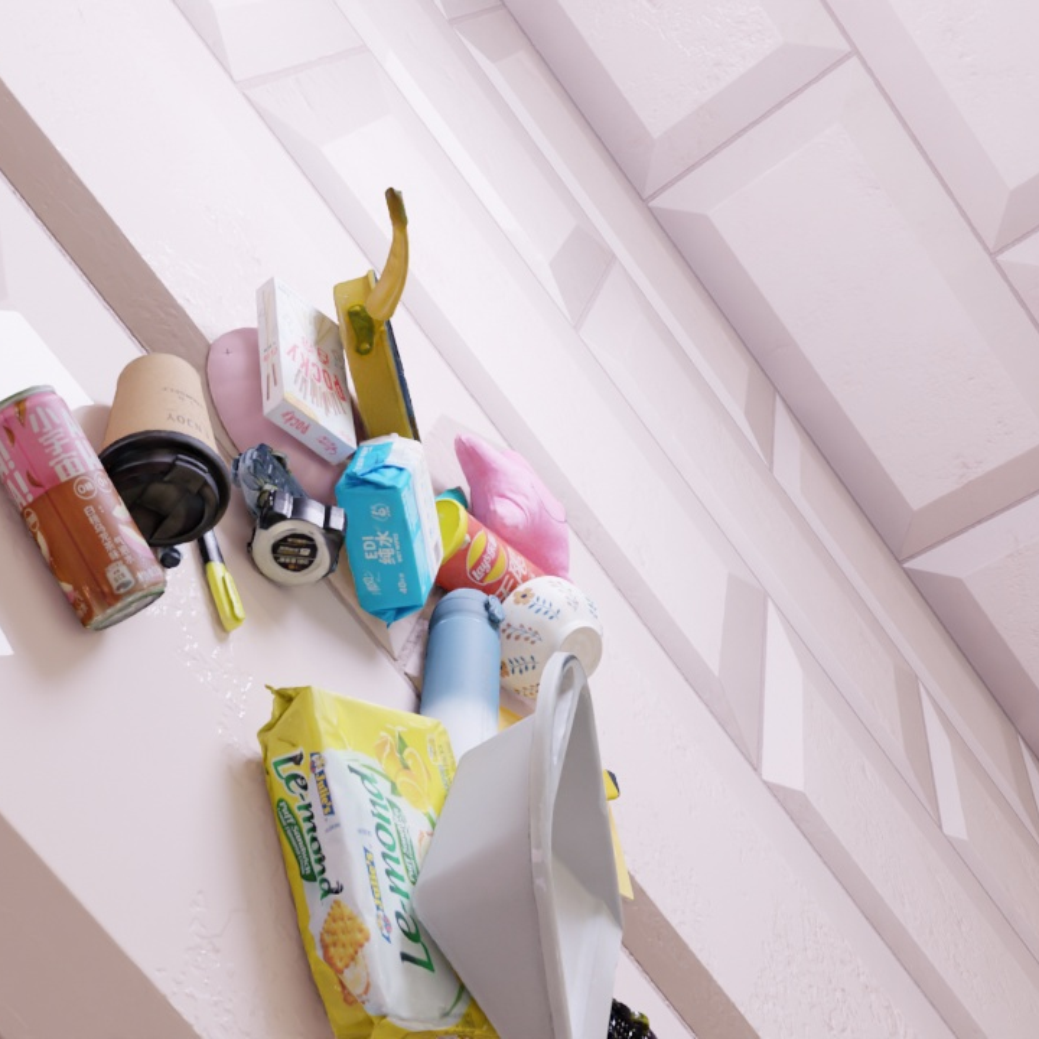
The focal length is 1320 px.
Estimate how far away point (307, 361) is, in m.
1.08
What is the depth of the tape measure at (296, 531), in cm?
98.6
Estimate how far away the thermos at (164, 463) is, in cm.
89.7
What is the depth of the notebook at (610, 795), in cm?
114.9
